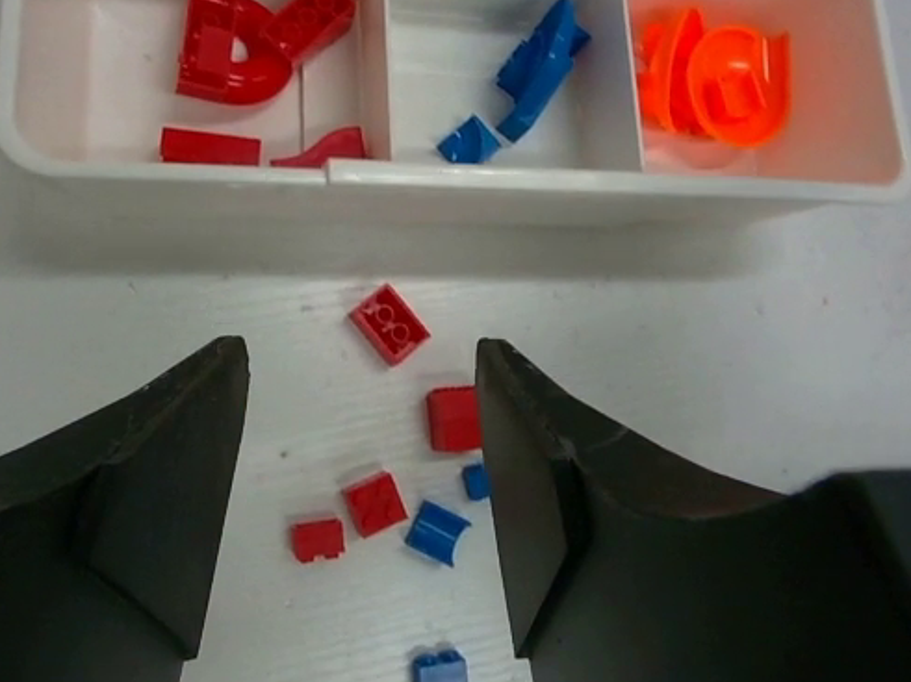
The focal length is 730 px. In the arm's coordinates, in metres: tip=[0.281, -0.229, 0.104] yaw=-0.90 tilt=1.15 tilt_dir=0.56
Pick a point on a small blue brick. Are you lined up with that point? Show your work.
Small blue brick: at (438, 673)
Going straight down, the gripper lands at: (313, 393)
Gap right in the picture ≈ 0.041 m
Gap up in the picture ≈ -0.089 m
Picture right, in the arm's axes = (cos(yaw), sin(yaw)) = (cos(-0.90), sin(-0.90)) = (0.622, -0.783)
Picture up, in the arm's axes = (-sin(yaw), cos(yaw)) = (0.783, 0.622)
Move = gap right × picture right + gap up × picture up = 0.041 × (0.622, -0.783) + (-0.089) × (0.783, 0.622) = (-0.044, -0.087) m
New position = tip + move = (0.281, -0.229) + (-0.044, -0.087) = (0.237, -0.316) m
Length of the move = √((-0.044)² + (-0.087)²) = 0.097 m
Lined up (within 0.02 m)? 0.097 ≥ 0.02, so no
